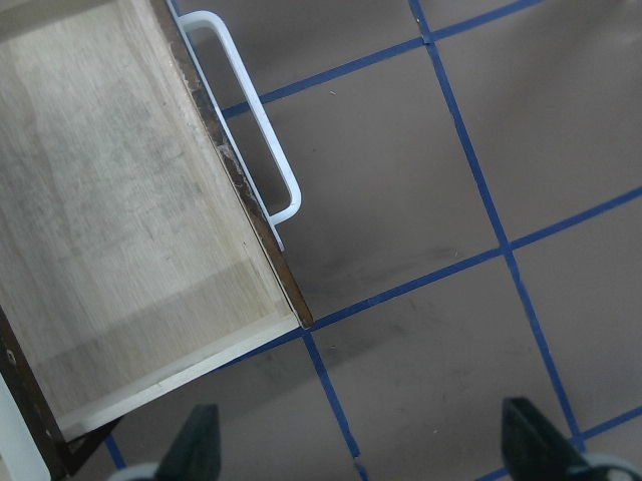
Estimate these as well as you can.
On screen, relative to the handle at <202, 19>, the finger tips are lower.
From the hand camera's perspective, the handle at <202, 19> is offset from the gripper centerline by 7.8 inches up.
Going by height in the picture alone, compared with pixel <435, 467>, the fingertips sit higher.
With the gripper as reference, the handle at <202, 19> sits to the left.
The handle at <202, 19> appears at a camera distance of 13.2 inches.
